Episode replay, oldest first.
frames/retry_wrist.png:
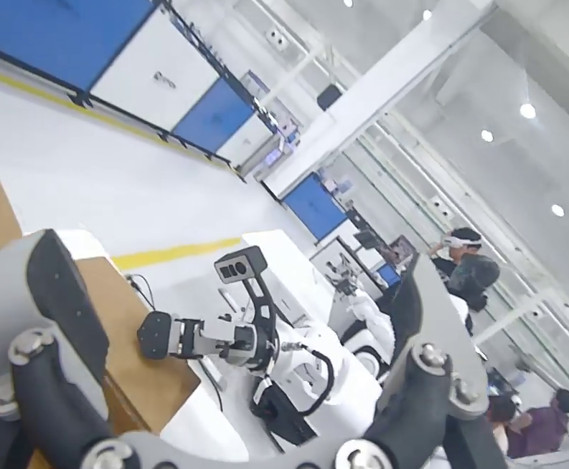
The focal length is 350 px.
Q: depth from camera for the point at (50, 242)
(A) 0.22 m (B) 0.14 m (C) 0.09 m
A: C
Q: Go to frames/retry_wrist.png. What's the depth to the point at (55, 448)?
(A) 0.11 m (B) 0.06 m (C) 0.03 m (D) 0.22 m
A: B
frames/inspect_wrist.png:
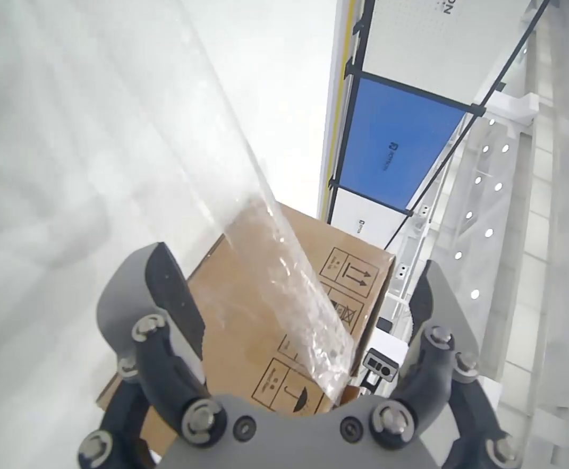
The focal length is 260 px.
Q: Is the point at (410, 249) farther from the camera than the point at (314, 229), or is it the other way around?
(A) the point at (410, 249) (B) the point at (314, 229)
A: A
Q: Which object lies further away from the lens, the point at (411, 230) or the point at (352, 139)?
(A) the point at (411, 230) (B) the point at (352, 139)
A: A
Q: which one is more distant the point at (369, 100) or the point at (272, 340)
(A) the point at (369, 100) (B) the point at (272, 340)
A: A
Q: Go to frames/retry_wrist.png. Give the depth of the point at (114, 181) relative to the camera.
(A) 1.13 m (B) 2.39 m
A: B
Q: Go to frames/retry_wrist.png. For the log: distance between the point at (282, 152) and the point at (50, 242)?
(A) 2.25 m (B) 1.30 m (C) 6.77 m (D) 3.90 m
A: C
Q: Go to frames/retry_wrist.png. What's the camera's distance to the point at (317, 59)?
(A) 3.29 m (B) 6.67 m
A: B
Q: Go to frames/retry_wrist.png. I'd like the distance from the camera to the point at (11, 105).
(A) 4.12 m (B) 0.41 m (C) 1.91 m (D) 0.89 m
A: C
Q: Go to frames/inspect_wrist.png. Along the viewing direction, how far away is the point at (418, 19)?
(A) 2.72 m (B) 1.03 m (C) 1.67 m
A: C
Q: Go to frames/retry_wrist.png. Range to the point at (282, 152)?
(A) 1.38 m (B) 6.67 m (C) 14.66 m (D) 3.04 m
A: B
